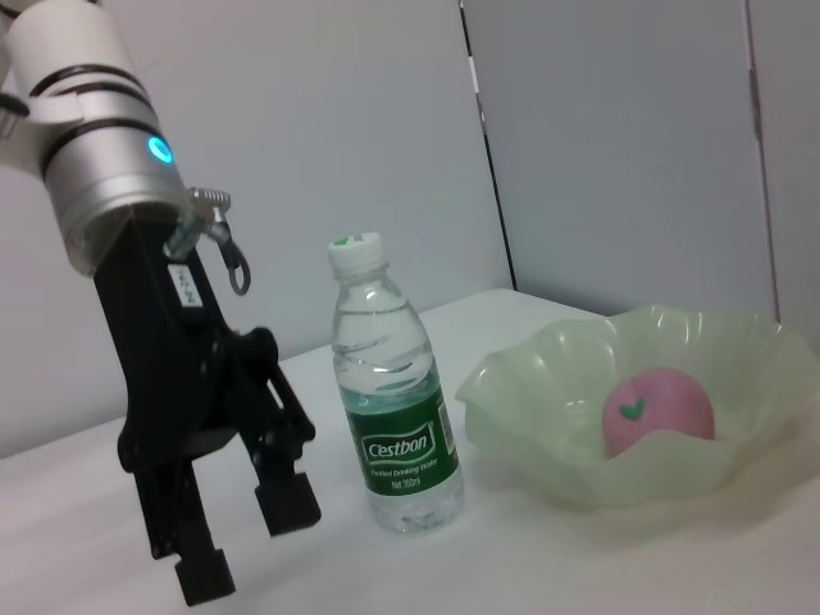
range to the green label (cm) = 44.0
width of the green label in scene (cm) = 5.6
